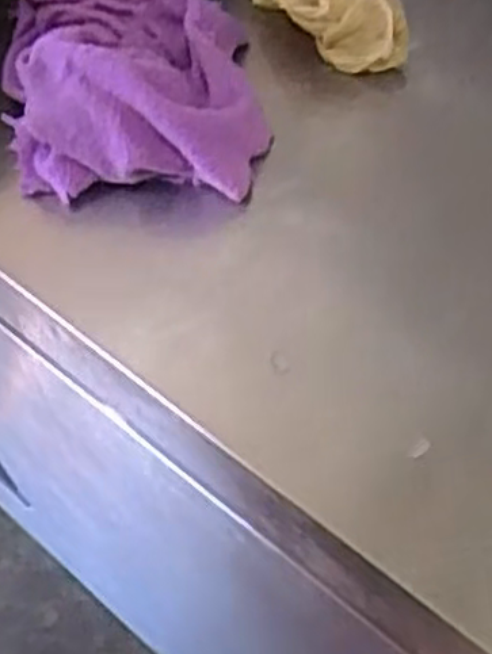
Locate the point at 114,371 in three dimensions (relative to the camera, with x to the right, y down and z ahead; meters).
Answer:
(-0.053, 0.020, 0.399)

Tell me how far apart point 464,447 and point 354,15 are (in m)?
0.516

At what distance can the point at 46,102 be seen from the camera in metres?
0.444

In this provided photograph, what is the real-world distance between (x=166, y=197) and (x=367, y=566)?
20.9cm

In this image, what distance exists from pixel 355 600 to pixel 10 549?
962 mm

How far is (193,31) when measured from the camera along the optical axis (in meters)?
0.494

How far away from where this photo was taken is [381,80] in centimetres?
49.3

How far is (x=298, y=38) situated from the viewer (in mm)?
517

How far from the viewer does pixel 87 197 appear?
0.454 m

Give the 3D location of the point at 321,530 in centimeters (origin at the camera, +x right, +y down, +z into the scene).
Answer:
(2.7, 7.3, 33.4)

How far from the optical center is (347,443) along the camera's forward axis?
901 mm

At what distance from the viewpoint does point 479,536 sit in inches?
36.27

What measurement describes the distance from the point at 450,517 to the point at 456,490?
3.0cm

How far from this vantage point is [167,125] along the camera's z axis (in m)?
0.429

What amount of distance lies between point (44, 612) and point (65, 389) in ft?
2.571

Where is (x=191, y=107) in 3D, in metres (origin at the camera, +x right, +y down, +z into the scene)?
(-0.022, -0.095, 0.437)

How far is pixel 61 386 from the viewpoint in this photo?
0.492 meters
